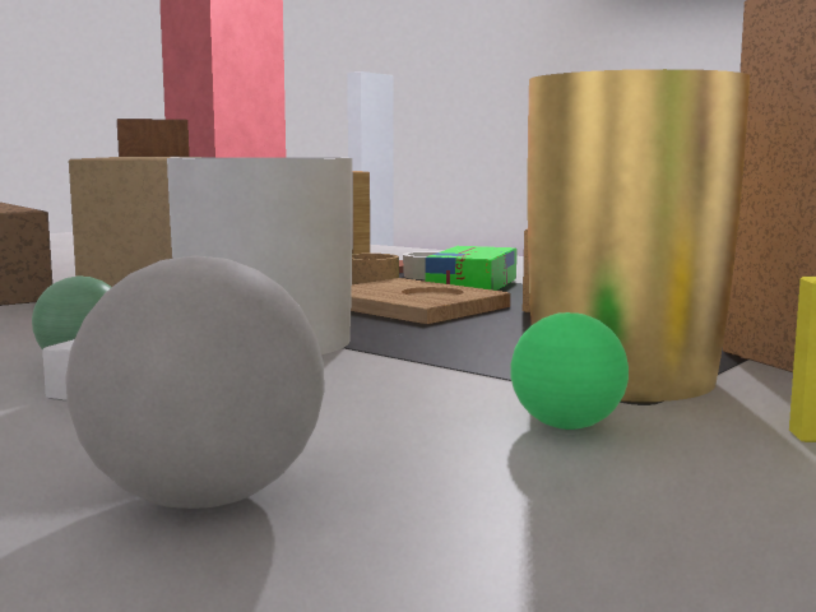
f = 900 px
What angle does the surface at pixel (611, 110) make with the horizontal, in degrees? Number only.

90

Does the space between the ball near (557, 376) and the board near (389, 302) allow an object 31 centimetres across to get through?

no

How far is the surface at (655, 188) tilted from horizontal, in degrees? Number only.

89

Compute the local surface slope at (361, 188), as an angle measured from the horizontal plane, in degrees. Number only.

90

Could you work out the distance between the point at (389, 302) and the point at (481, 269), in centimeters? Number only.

10

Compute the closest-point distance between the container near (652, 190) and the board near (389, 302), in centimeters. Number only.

10

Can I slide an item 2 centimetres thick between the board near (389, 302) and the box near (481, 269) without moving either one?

no

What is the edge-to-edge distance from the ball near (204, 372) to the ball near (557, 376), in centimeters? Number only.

8

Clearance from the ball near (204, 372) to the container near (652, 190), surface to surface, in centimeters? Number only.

12

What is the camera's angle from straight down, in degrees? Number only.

80

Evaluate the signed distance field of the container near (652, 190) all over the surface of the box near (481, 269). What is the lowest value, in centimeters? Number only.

18

